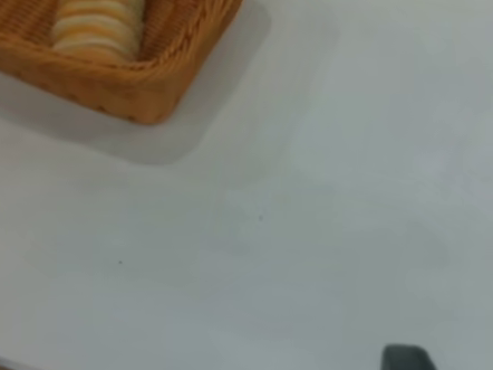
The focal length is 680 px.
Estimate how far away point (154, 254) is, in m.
0.461
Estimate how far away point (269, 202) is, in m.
0.490
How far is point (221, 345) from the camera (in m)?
0.432
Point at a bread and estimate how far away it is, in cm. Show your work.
Location: (103, 1)
Edge pixels: (60, 0), (144, 9)
Size in the image = √((144 − 60)² + (9 − 0)²) = 84 px
Actual size ≈ 6.5 cm
Depth = focal length × actual size ÷ size in the image = 680 × 6.5 ÷ 84 = 52.6 cm
